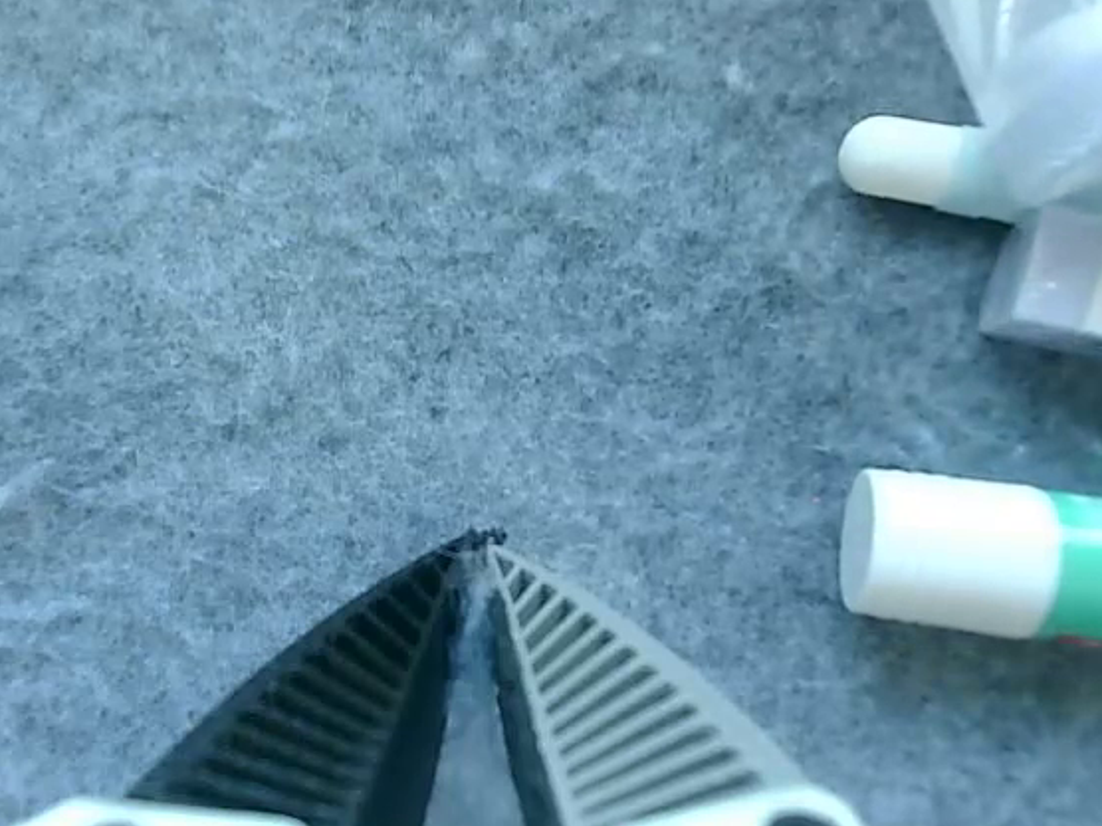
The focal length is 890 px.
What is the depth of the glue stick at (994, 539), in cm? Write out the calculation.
Physical size ≈ 1.9 cm
Opposite edges: (983, 633), (1001, 484)
Size in pixels = √((1001 - 983)² + (633 - 484)²) = 150 px
Depth = focal length · physical size / size in pixels = 890 · 1.9 / 150 = 11.3 cm
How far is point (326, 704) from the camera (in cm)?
9.4
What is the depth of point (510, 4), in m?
0.145
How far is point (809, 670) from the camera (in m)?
0.127
